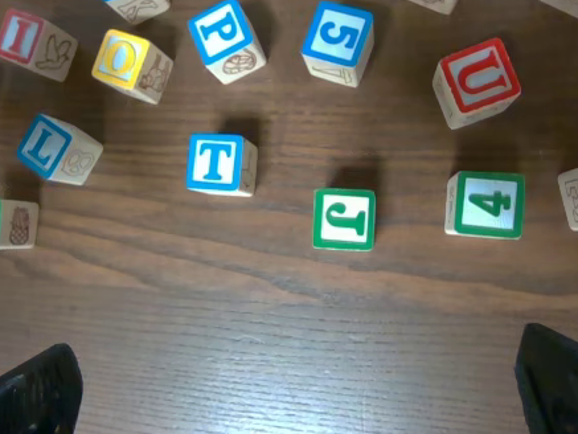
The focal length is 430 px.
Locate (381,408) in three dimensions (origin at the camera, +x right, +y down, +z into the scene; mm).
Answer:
(51, 105, 235)

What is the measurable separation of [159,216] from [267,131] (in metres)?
0.085

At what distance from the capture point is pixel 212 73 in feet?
0.865

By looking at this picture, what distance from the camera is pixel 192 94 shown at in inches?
10.46

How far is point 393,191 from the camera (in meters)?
0.239

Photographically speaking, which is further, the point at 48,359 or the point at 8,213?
the point at 8,213

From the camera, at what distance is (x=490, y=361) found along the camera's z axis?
0.737 ft

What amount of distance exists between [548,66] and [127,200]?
0.253 meters

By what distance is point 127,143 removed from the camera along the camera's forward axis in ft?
0.897

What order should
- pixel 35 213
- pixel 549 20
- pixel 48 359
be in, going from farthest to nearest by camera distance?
pixel 35 213 > pixel 549 20 > pixel 48 359

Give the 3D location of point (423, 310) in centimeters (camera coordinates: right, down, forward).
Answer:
(7.3, 5.1, 23.3)

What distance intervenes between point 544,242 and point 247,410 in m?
0.188

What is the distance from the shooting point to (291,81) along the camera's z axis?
0.253m

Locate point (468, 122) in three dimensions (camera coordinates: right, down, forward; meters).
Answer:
(0.093, -0.049, 0.222)

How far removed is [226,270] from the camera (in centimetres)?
25.6

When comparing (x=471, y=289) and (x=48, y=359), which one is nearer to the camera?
(x=48, y=359)

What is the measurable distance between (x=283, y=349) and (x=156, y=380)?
0.083 metres

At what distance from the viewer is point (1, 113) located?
295mm

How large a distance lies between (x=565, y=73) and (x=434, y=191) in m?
0.090

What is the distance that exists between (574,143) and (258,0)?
195 mm

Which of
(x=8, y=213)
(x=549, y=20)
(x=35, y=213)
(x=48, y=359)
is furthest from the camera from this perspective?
(x=35, y=213)

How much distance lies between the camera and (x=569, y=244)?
21.9 centimetres
